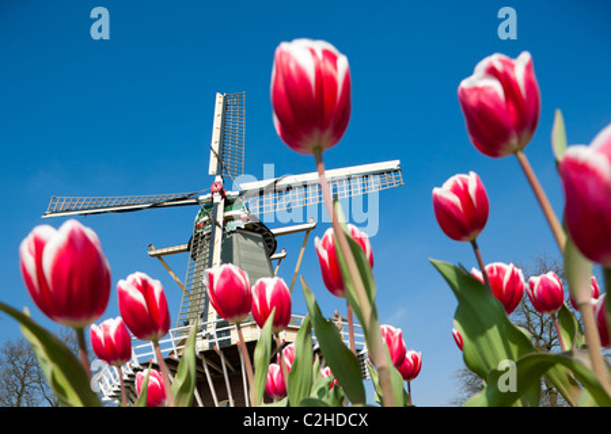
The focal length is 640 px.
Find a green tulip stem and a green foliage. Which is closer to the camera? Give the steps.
Green tulip stem: pixel (360, 292), depth: about 38.2 cm
Green foliage: pixel (336, 351), depth: about 43.4 cm
Comparison: 38.2 < 43.4
Closer: green tulip stem
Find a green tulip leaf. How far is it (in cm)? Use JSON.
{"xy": [486, 330], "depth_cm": 44.0}
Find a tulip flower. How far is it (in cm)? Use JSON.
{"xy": [507, 117], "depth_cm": 41.8}
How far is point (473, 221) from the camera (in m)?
0.53
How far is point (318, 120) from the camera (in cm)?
43.0
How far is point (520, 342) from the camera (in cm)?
42.9
